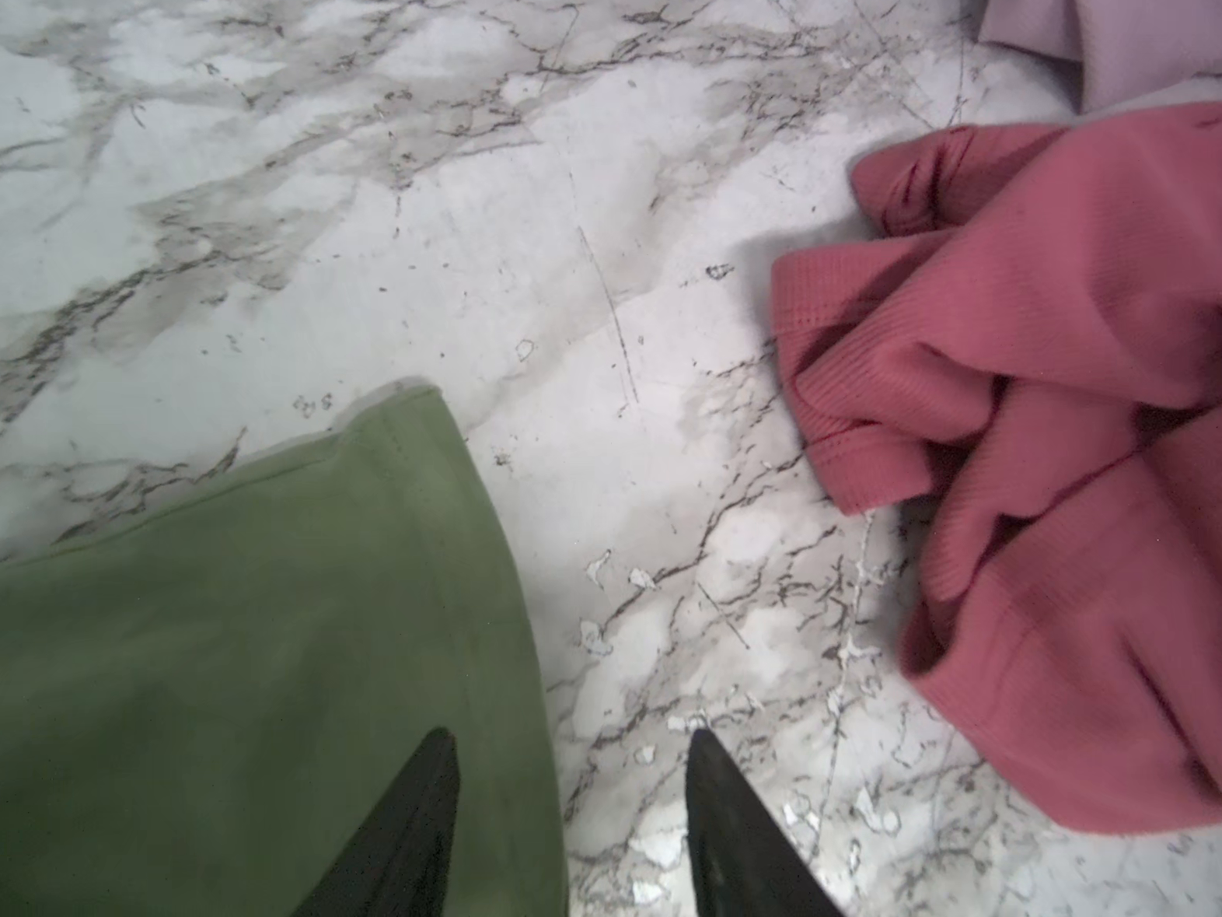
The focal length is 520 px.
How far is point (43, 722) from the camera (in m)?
0.108
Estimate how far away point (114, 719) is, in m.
0.110
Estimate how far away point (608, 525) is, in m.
0.138
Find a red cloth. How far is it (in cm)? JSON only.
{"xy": [1035, 358], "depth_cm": 12.1}
